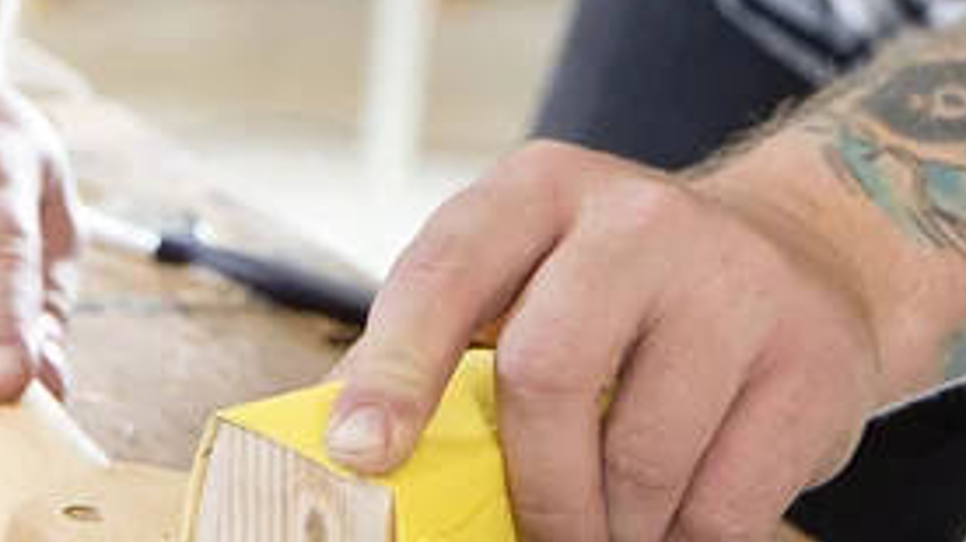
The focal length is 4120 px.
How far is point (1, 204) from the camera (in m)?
1.16
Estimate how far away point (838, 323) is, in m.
1.01
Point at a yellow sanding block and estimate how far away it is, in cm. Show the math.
Location: (355, 515)
Edge pixels: (187, 508), (509, 512)
Size in the image = sqrt((509 - 187)^2 + (512 - 508)^2) = 322 px
Physical size: about 7.5 cm
Depth = focal length * physical size / size in the image = 4120 * 7.5 / 322 = 96.0 cm
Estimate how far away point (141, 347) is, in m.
1.22
